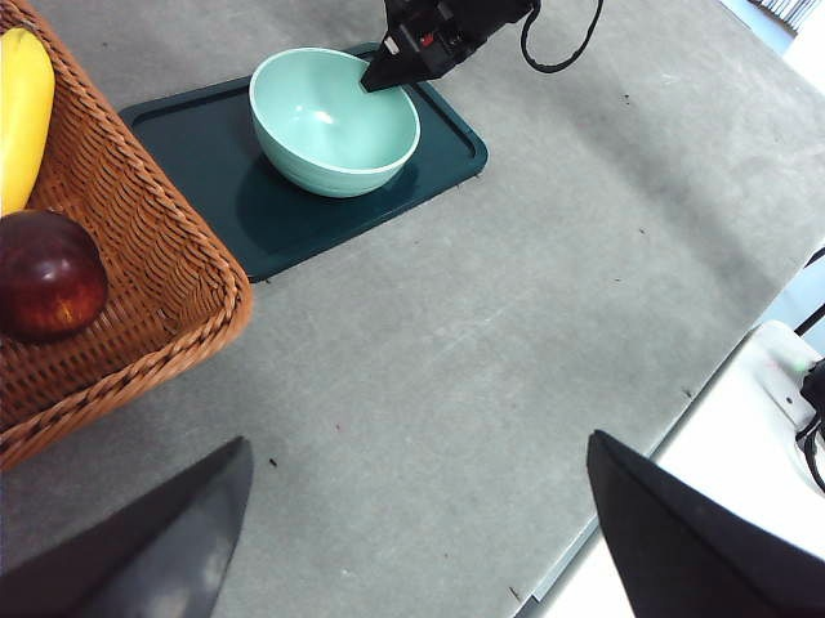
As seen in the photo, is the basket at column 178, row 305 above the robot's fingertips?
yes
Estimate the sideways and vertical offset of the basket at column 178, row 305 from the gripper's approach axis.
left by 14.3 cm and down by 4.6 cm
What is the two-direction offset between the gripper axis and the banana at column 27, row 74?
left by 22.2 cm and up by 8.0 cm
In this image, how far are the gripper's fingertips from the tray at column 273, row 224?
32.2 cm
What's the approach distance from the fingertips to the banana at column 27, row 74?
24.8 cm
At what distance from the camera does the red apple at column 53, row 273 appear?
28.2 cm
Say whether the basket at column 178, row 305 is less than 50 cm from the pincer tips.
yes
